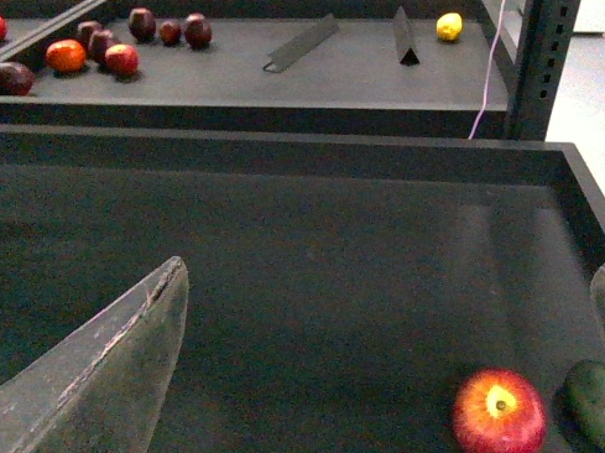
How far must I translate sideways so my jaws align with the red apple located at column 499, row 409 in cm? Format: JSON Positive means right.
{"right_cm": 12.1}

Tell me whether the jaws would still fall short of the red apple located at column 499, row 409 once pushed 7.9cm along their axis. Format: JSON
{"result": true}

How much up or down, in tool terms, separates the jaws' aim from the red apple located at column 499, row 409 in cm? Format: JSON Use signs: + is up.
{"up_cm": -32.3}

